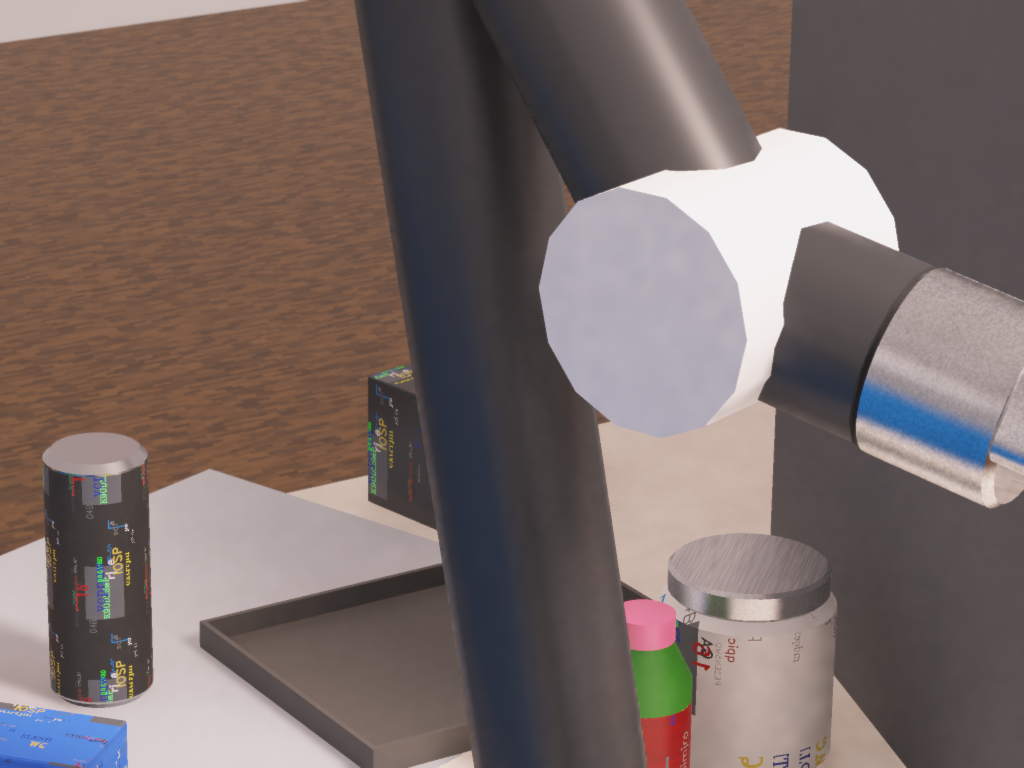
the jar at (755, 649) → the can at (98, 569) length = 1.1 feet
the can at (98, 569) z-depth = 5.7 feet
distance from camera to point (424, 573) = 6.3 feet
